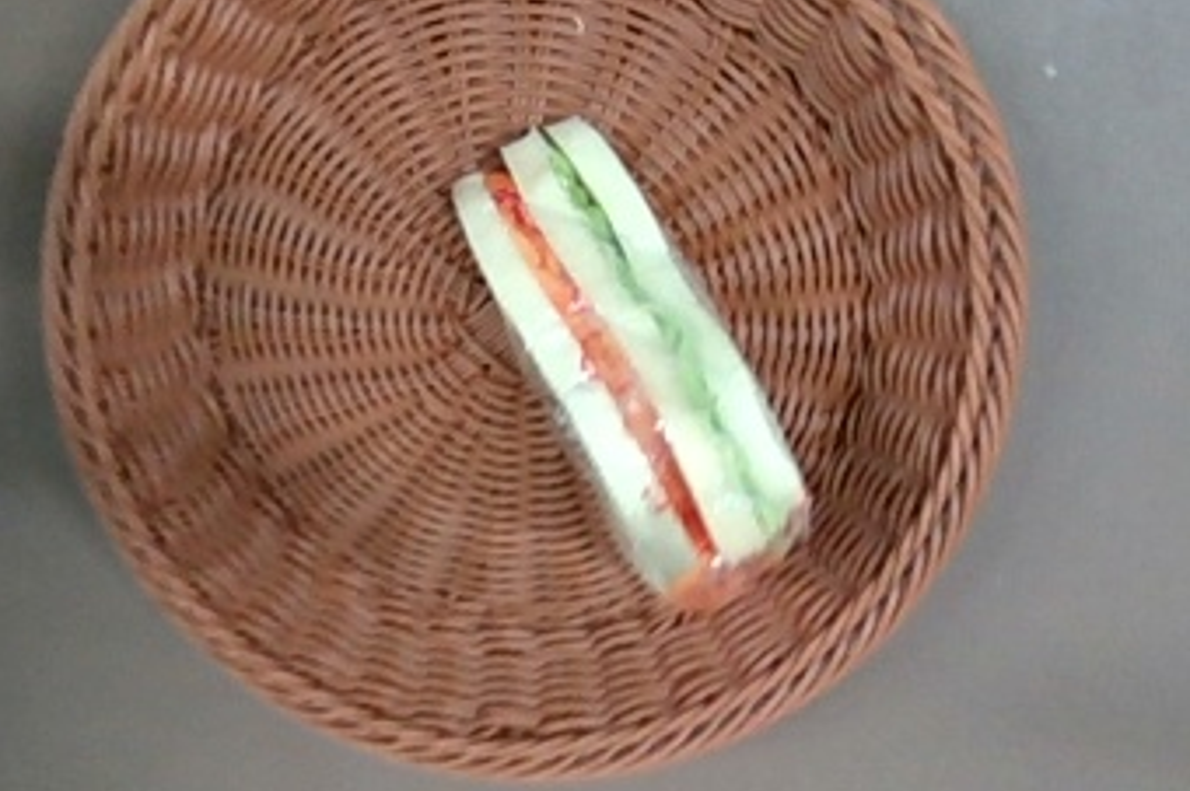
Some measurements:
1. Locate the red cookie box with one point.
The camera can't see the red cookie box from here.
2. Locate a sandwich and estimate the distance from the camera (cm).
(x=628, y=351), 37 centimetres
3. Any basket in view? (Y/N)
Y
